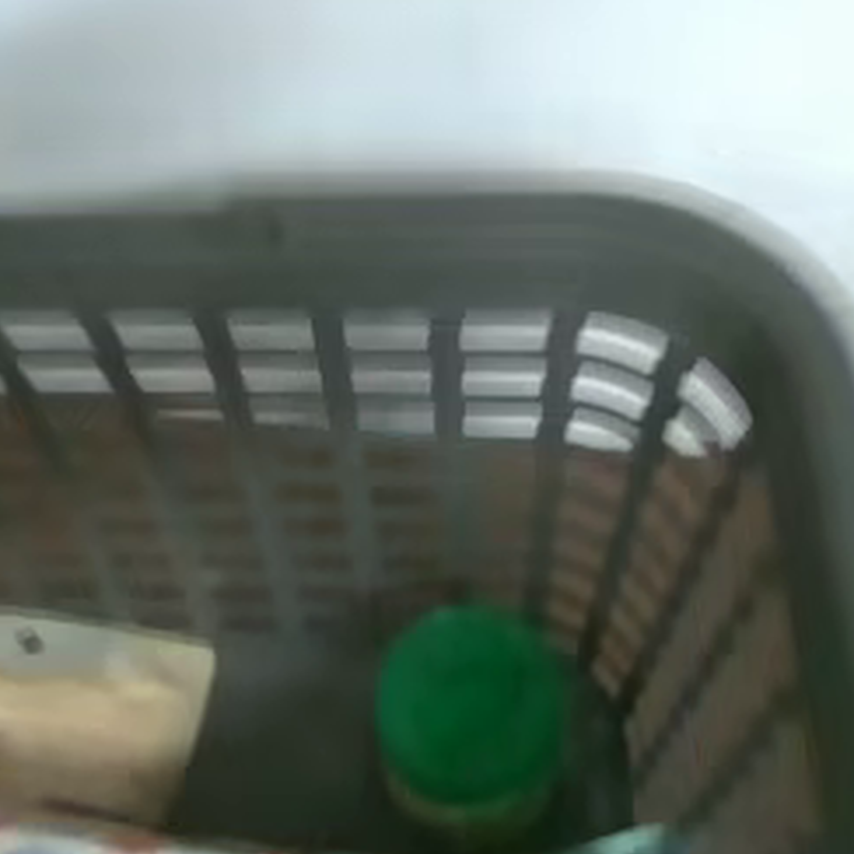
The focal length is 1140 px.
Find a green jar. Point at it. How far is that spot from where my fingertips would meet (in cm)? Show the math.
Where the fingertips would meet: pixel (453, 690), depth ≈ 9.5 cm
Green jar: pixel (470, 712), depth ≈ 43.8 cm
Ahead = object depth - fingertip depth = 43.8 - 9.5 = 34.3 cm
Right of the fingertips ≈ 0.6 cm
Down from the fingertips ≈ 13.5 cm
Distance = sqrt(ahead^2 + right^2 + down^2) = sqrt(34.3^2 + 0.6^2 + 13.5^2) = 36.9 cm
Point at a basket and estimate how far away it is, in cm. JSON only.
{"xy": [243, 421], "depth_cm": 39.5}
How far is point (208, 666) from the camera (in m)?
0.497
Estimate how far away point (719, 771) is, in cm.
33.9
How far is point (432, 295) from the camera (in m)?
0.343
